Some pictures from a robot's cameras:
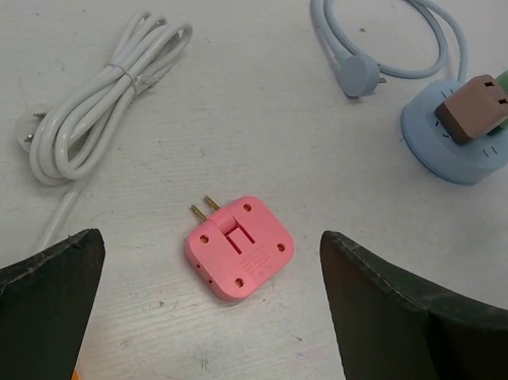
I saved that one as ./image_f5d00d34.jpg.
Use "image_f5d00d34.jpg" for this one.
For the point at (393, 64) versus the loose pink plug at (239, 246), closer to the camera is the loose pink plug at (239, 246).
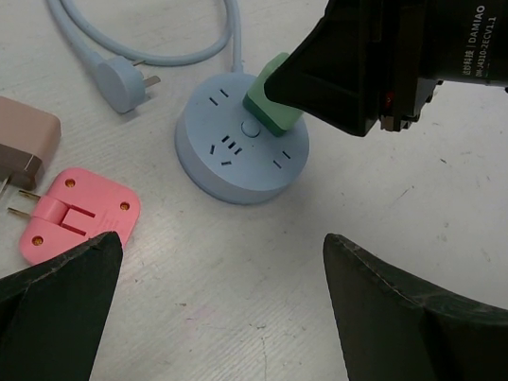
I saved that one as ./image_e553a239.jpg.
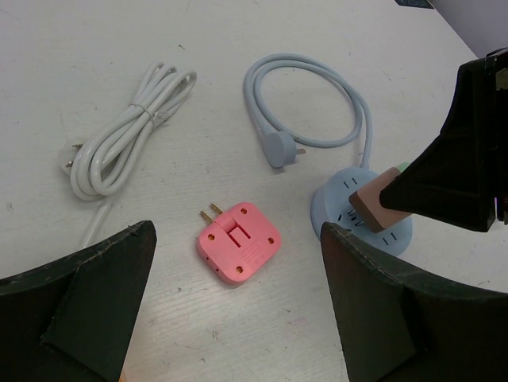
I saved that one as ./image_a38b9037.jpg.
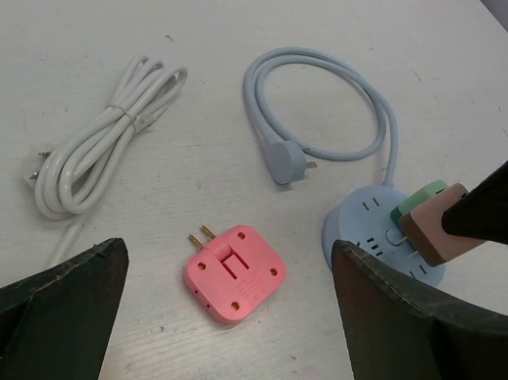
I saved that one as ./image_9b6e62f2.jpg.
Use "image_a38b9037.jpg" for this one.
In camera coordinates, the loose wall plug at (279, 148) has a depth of 0.318 metres.
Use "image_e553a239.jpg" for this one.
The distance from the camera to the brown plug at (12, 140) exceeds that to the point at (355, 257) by 0.095 metres.
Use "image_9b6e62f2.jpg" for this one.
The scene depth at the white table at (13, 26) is 0.347 metres.
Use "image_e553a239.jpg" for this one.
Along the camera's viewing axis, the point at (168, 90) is 0.297 metres out.
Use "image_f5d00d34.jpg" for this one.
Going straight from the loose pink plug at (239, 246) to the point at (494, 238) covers 0.244 metres.
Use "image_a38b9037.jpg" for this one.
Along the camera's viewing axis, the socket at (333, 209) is 0.298 metres out.
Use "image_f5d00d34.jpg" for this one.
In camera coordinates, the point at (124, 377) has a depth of 0.222 metres.
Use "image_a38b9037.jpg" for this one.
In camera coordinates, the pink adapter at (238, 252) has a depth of 0.264 metres.
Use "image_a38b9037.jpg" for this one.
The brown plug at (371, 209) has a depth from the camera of 0.263 metres.
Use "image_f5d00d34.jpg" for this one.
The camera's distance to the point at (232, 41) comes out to 0.374 metres.
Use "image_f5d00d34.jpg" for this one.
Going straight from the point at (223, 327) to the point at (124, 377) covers 0.067 metres.
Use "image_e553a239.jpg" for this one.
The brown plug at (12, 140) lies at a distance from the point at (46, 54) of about 0.091 metres.
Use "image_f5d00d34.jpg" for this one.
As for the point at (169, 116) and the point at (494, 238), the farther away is the point at (494, 238).
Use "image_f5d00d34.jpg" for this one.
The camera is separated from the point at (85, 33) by 0.323 metres.
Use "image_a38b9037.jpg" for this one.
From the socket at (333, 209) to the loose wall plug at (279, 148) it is 0.080 metres.
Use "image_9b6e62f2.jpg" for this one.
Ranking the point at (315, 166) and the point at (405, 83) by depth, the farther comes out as the point at (405, 83).
